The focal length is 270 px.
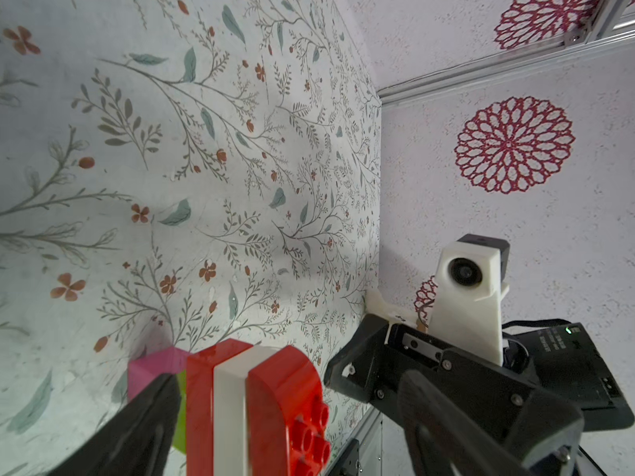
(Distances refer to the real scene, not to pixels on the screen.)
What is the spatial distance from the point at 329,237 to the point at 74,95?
33.7 centimetres

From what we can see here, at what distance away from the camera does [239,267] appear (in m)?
0.24

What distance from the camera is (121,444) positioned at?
2.44 inches

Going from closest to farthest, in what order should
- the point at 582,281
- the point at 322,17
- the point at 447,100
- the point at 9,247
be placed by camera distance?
the point at 9,247 < the point at 322,17 < the point at 582,281 < the point at 447,100

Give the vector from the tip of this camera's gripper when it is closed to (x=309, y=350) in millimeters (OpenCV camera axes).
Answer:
(-5, 94, 271)

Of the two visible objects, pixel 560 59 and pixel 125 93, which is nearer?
pixel 125 93

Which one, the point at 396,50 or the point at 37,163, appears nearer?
the point at 37,163

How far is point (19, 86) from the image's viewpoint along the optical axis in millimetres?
111

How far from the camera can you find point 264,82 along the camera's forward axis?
0.28 metres

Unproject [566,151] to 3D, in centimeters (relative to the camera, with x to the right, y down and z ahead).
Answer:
(51.6, -16.9, 60.2)

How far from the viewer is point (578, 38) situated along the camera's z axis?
1.897ft

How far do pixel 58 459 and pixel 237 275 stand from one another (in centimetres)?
15.0

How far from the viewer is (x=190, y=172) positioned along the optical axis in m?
0.20

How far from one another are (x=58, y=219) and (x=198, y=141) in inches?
4.33

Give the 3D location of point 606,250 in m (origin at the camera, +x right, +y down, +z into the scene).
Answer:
(0.553, 0.021, 0.565)

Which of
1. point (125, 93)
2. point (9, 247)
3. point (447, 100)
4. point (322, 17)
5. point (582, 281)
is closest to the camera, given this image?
point (9, 247)

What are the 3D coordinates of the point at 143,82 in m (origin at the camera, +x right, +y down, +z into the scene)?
(-0.116, -0.097, 0.167)

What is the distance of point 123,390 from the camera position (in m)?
0.15

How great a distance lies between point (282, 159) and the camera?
12.27 inches

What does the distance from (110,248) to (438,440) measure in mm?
174

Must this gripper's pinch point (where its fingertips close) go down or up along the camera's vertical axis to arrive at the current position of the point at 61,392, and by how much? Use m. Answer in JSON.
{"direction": "down", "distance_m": 0.023}

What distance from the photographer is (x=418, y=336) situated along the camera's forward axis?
0.21m

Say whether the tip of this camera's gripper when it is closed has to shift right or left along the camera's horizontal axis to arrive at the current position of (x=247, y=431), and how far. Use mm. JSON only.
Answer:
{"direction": "left", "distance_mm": 22}

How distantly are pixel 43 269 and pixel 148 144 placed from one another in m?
0.09

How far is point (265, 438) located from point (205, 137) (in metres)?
0.20

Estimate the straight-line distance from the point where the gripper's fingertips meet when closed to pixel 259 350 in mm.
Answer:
50

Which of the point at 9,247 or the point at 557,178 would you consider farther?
the point at 557,178
